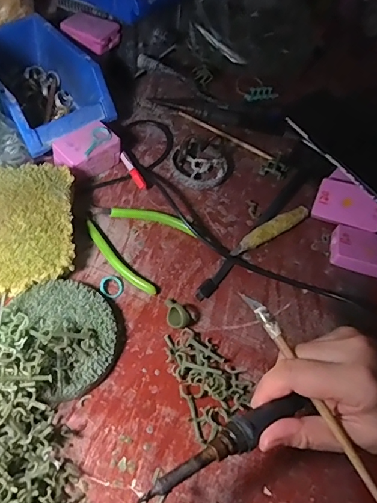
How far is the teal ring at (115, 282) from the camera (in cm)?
41.1
